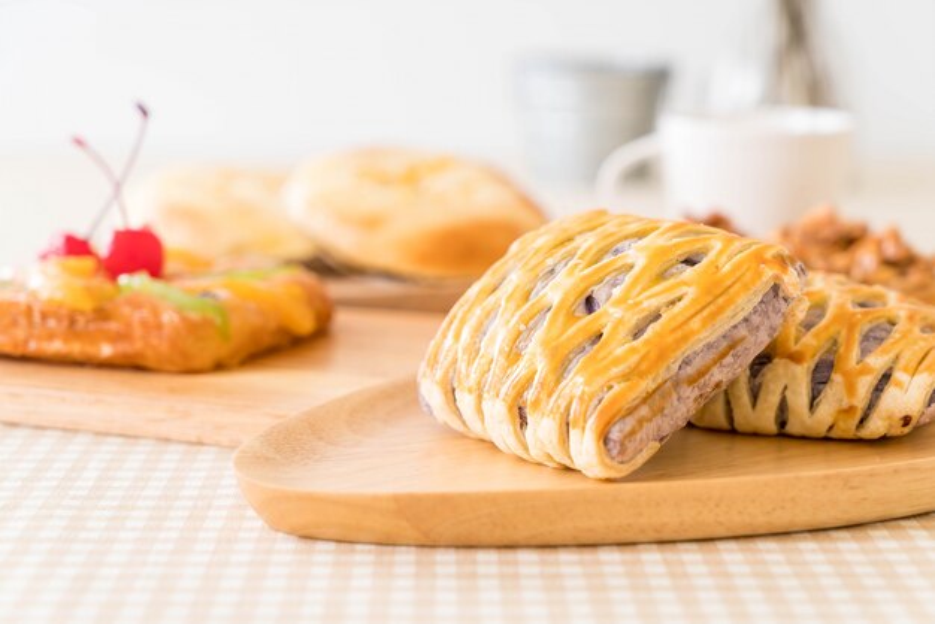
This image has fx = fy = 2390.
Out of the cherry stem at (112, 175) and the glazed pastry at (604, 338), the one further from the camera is the cherry stem.
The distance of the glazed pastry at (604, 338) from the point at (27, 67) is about 70.5 cm.
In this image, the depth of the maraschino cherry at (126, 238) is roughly 76.9 cm.
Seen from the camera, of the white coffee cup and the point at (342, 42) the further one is the point at (342, 42).
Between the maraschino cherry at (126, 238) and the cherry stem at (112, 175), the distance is 3.0 cm.
